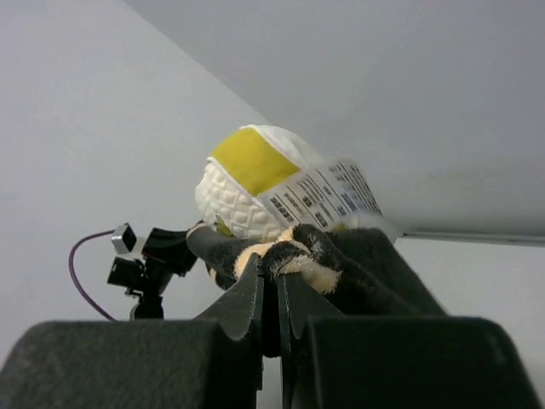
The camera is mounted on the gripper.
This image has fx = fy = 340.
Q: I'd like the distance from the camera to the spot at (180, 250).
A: ~25.3 in
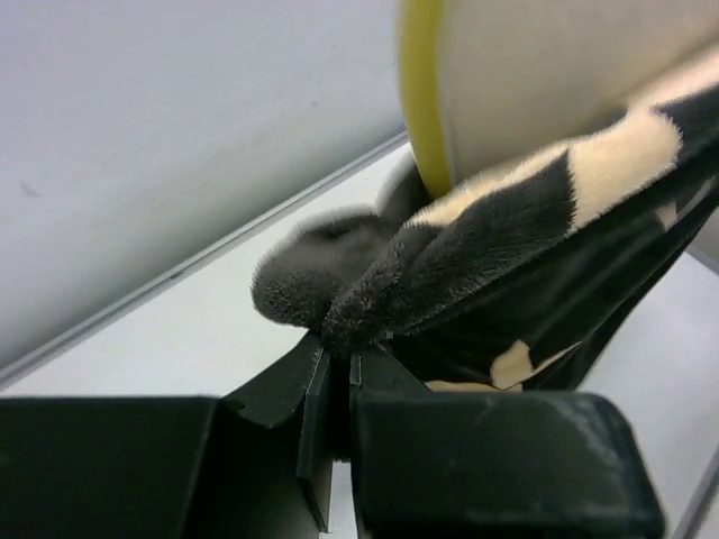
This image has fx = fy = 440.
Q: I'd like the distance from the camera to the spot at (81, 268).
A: ~20.6 in
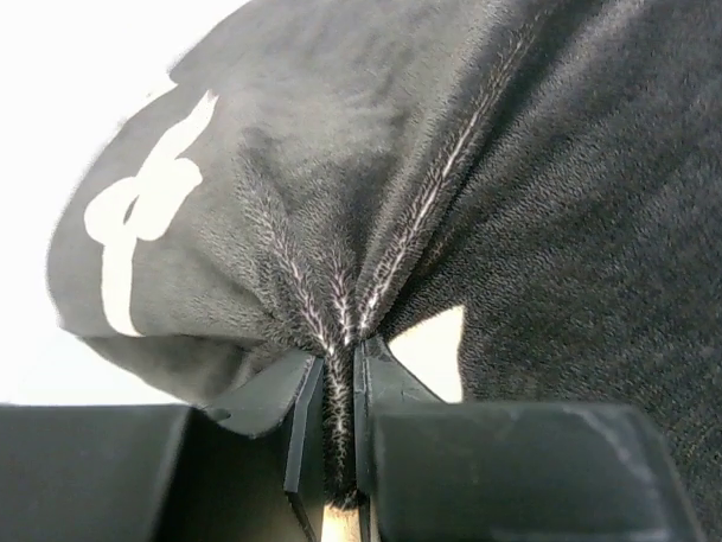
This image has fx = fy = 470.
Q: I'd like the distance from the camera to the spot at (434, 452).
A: ~1.3 in
